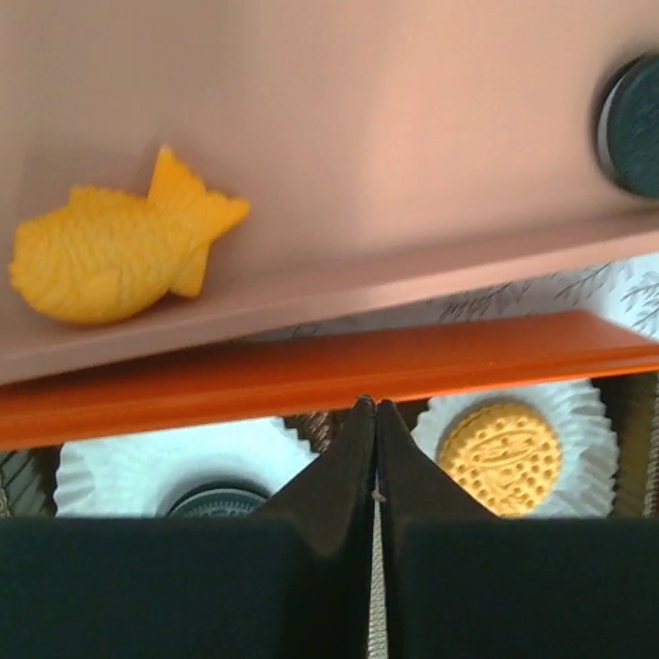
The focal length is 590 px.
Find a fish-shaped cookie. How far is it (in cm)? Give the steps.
Position in the image: (107, 253)
Opposite edges: (20, 294), (230, 198)
Apparent size = sqrt((230 - 20)**2 + (294 - 198)**2) = 231 px
True size ~ 5.9 cm
Depth = focal length * true size / apparent size = 590 * 5.9 / 231 = 15.1 cm
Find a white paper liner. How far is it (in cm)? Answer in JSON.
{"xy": [567, 404], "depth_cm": 22.3}
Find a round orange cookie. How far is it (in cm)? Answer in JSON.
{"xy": [499, 453], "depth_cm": 22.2}
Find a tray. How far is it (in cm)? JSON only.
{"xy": [386, 116], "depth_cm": 17.9}
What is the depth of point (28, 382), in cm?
16.7
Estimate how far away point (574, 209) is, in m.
0.201
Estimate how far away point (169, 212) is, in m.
0.159
